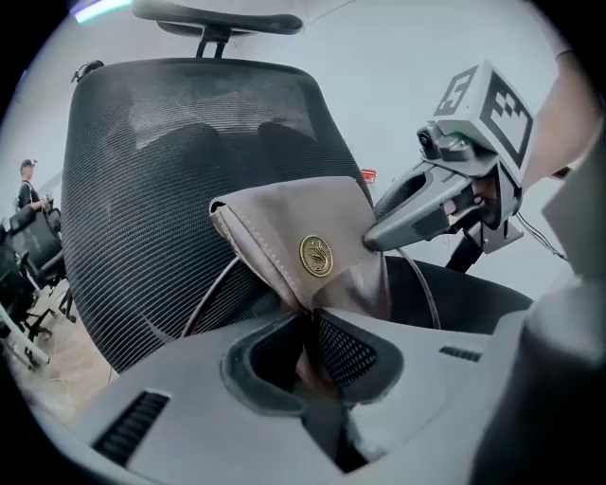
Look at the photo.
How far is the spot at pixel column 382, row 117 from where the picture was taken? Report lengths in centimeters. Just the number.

69.1

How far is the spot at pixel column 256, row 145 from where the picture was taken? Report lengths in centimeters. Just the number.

15.8

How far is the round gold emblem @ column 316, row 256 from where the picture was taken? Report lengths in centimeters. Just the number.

11.2

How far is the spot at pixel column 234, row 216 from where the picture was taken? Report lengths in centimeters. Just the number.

8.2

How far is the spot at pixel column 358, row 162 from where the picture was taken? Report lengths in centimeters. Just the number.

95.7

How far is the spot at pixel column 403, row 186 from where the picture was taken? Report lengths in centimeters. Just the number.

12.9

